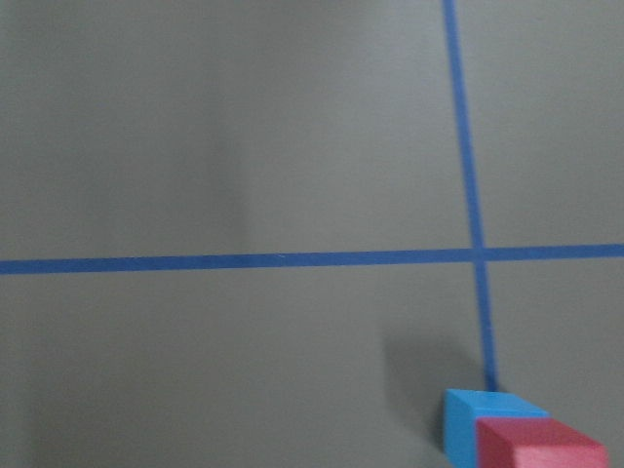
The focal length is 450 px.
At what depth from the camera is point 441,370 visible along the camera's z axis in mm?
331

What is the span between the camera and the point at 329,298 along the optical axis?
332mm

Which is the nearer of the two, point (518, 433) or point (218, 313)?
point (518, 433)

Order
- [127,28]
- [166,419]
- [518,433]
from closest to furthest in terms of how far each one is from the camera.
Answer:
1. [518,433]
2. [166,419]
3. [127,28]

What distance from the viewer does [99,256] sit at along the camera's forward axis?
327 millimetres

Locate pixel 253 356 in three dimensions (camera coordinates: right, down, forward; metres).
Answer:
(-0.042, 0.087, 0.326)

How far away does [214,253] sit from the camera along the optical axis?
0.331 meters

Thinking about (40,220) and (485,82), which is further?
(485,82)

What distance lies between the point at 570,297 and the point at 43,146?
408 millimetres

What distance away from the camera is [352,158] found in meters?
0.342

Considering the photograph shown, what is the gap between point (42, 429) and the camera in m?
0.315

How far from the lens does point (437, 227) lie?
341 millimetres

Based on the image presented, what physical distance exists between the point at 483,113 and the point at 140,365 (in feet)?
1.038

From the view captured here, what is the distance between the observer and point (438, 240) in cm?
34.0

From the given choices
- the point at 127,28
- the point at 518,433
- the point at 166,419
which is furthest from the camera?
the point at 127,28

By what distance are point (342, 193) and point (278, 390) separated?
0.151m

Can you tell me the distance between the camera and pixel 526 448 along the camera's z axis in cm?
23.1

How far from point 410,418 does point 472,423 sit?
5.5 centimetres

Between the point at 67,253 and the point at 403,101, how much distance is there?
0.273 meters

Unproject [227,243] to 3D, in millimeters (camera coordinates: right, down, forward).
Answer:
(-62, 5, 332)

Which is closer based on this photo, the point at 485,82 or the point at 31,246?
the point at 31,246

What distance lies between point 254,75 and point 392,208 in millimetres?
145

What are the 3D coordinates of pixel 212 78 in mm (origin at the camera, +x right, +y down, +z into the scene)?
(-76, -119, 342)
